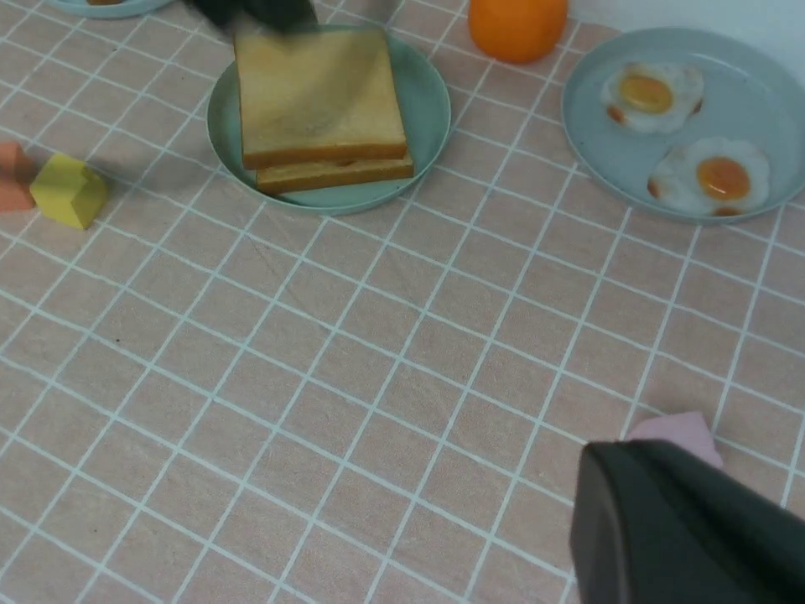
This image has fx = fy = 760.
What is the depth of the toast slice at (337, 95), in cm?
55.1
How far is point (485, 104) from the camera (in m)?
0.608
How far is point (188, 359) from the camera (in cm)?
50.7
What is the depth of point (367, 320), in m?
0.517
